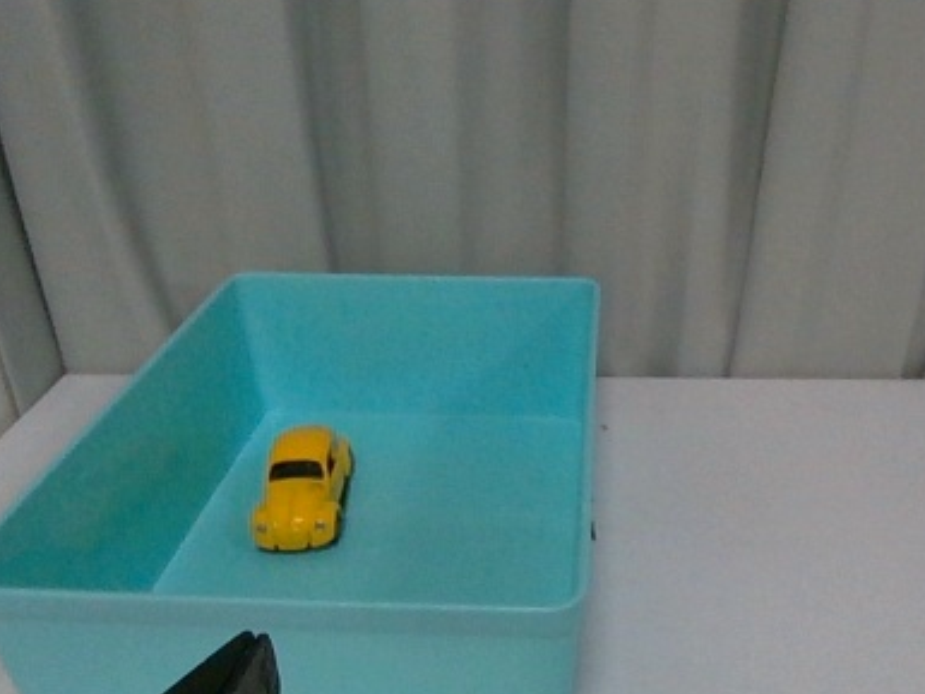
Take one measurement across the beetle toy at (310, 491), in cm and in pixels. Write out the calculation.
Physical size ≈ 4.3 cm
Endpoints: (265, 483), (343, 498)
Apparent size = √((343 - 265)² + (498 - 483)²) = 79 px
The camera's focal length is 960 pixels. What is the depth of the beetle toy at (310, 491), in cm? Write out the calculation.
Depth = focal length · physical size / apparent size = 960 · 4.3 / 79 = 52.3 cm
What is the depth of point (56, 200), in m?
0.606
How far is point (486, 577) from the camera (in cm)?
50.8
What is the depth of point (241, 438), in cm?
60.9
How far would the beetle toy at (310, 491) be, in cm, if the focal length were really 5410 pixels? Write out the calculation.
Depth = focal length · physical size / apparent size = 5410 · 4.3 / 79 = 294.5 cm
